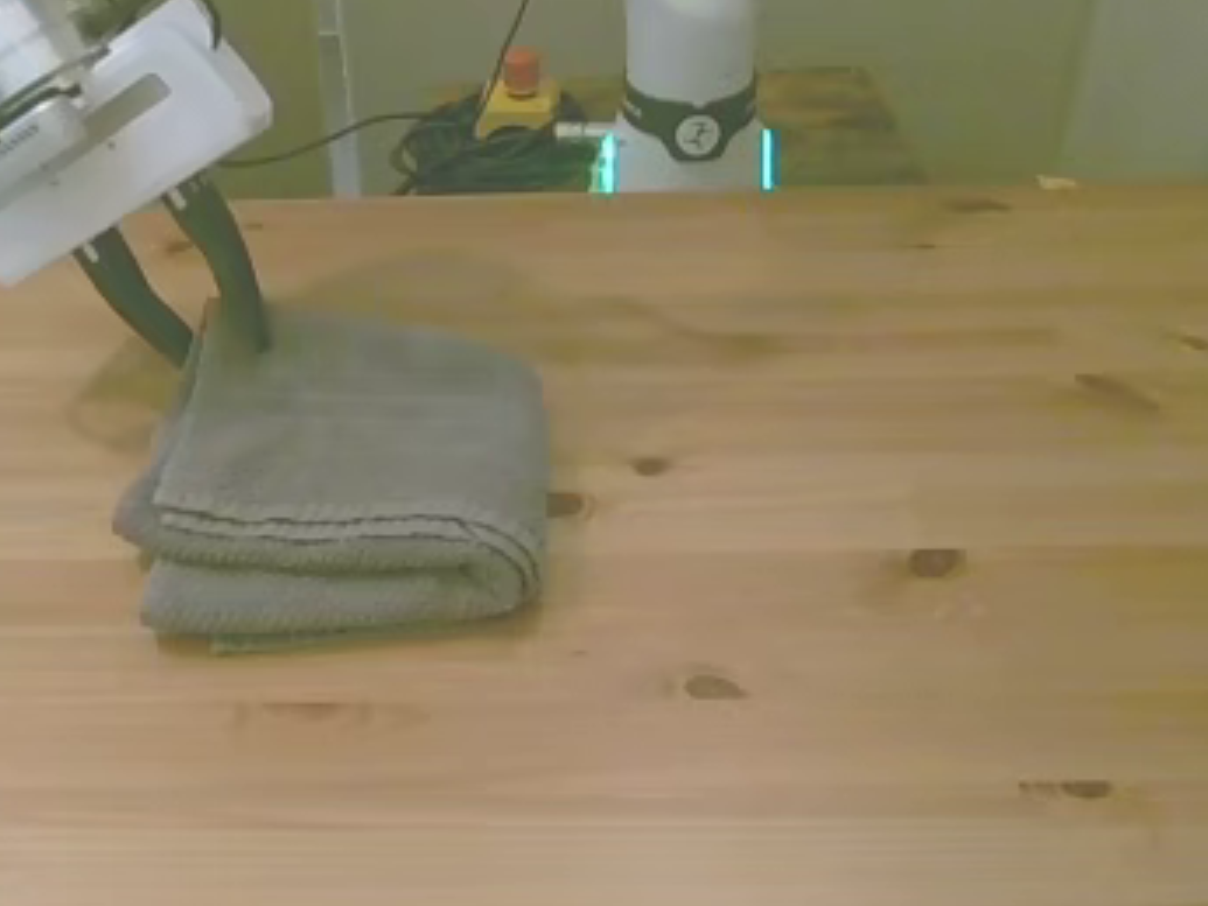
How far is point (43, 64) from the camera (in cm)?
69.4
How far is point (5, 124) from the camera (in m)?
0.739
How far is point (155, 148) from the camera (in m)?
0.712
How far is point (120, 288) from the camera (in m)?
0.761
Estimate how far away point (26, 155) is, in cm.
74.0
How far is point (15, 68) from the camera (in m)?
0.692
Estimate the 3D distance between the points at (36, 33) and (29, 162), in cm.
7.9
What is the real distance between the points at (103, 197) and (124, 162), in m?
0.025
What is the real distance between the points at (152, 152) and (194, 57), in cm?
5.8
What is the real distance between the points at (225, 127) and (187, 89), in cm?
2.7
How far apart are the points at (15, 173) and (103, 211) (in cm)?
5.5
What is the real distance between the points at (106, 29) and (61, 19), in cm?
2.3
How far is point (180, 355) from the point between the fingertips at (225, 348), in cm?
2.6
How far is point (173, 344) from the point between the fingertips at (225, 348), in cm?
2.9
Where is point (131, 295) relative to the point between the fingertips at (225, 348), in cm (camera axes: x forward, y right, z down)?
-0.9, -5.0, -2.9
